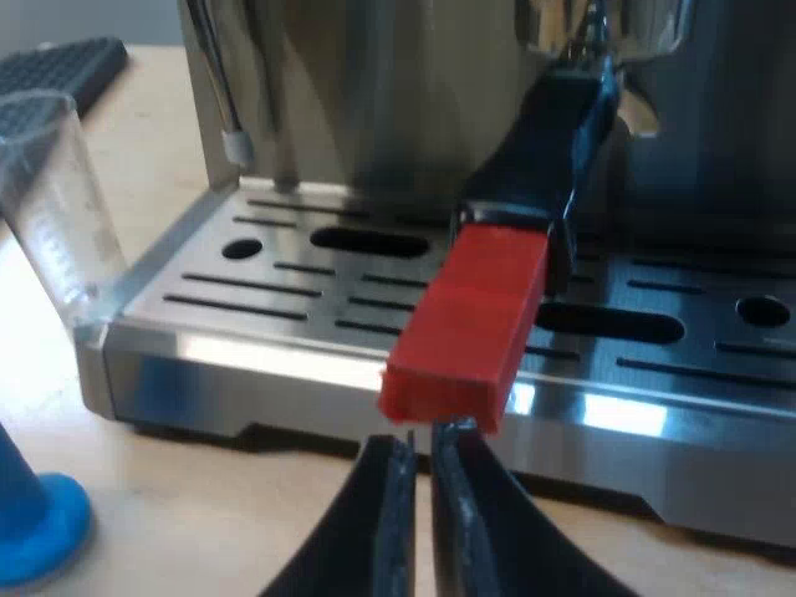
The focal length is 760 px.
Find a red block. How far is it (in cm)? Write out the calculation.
Location: (454, 360)
Opposite edges: (416, 309), (523, 345)
Span in the image = √((523 − 416)² + (345 − 309)²) = 113 px
Physical span ≈ 2.2 cm
Distance = focal length × physical span / span in the image = 760 × 2.2 / 113 = 14.8 cm
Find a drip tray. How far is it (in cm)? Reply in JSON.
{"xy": [653, 392], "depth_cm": 26.2}
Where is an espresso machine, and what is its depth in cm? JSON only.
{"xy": [352, 112], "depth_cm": 35.6}
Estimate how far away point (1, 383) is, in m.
0.378
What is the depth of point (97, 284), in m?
0.395
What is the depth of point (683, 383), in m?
0.264
